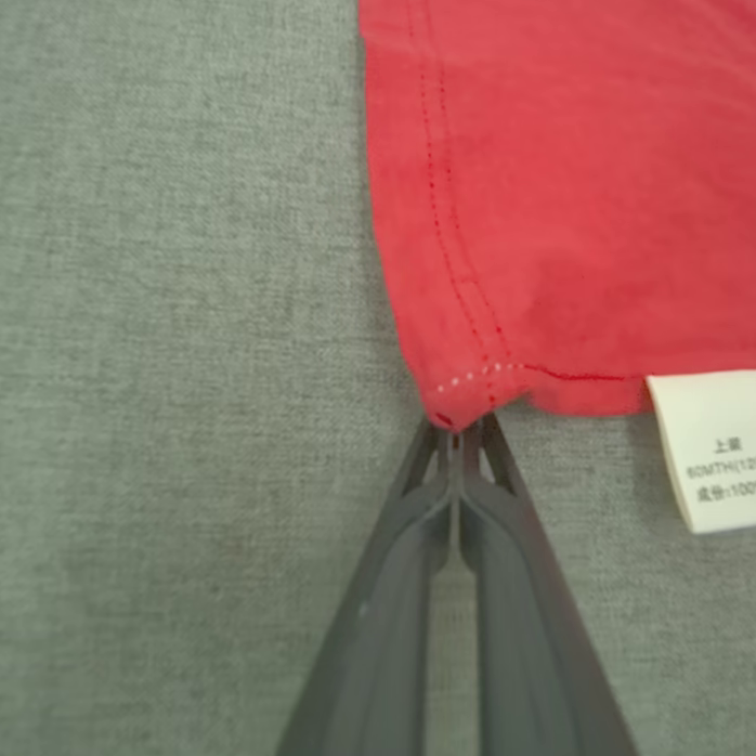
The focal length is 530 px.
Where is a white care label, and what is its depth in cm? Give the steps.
Position in the image: (722, 409)
Edge pixels: (712, 373), (746, 525)
Apparent size = sqrt((746 - 712)^2 + (525 - 373)^2) = 156 px
Real size: about 2.9 cm
Distance = focal length * real size / apparent size = 530 * 2.9 / 156 = 9.9 cm
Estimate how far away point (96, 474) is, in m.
0.086
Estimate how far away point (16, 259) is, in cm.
9.3
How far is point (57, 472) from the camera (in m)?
0.085
